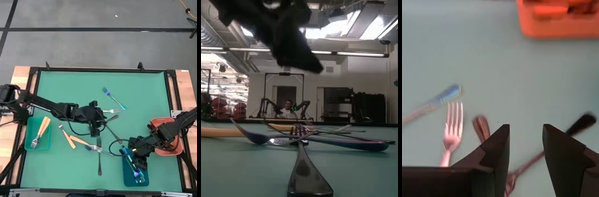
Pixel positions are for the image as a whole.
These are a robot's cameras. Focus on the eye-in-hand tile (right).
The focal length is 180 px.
Operator: Which way, and how far, should the hand shift sideways to be centered on the silver fork seen at (x=452, y=129)? Use centimeters.
Robot: 9.0 cm to the left.
Operator: Relative to my gripper, is the dark handle seen at (x=581, y=121) on the left or the right?
Robot: Right.
Operator: How far ahead of the fingertips is the silver fork seen at (x=452, y=129), measured along the gripper's pointing direction? Use centimeters.
Robot: 12.4 cm.
Operator: How far forward until the jaws are level with the dark handle seen at (x=581, y=121)? Use centimeters.
Robot: 12.7 cm.
